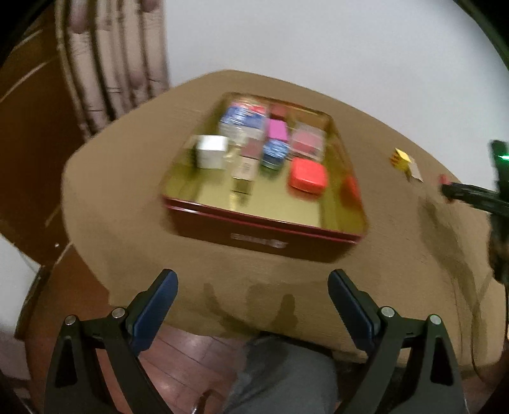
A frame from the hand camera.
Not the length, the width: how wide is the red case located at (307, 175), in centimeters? 4.7 centimeters, roughly.
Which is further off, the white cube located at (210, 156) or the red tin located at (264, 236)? The white cube is more distant.
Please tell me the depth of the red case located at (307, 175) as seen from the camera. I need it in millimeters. About 222 millimeters from the camera.
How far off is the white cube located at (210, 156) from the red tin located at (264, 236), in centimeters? Estimated: 11.6 centimeters.
